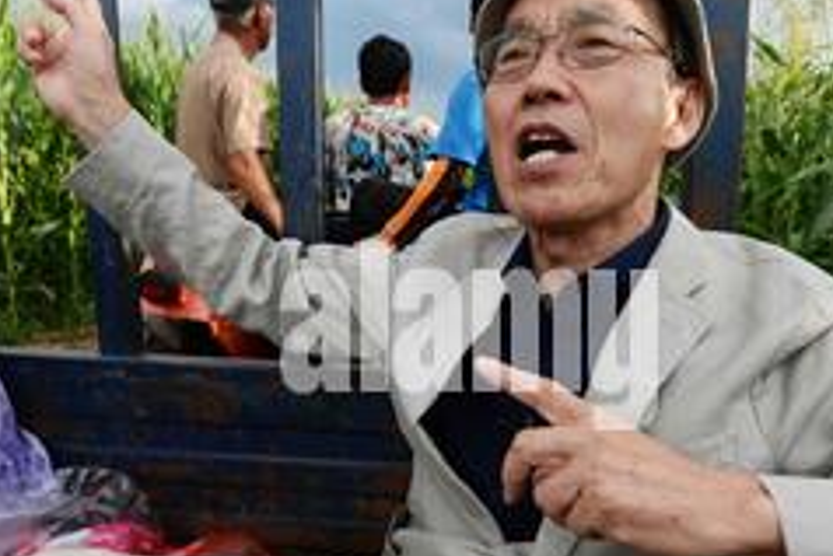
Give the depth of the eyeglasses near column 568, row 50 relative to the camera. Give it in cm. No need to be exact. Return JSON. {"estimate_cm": 87}
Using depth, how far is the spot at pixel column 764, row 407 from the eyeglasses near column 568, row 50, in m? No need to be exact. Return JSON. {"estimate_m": 0.33}
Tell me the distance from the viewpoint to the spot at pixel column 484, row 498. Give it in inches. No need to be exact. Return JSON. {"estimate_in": 35}
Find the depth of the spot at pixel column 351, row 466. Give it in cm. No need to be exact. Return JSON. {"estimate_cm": 114}
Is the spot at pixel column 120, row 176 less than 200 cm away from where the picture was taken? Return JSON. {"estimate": true}
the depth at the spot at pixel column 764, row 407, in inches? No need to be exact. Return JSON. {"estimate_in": 30}
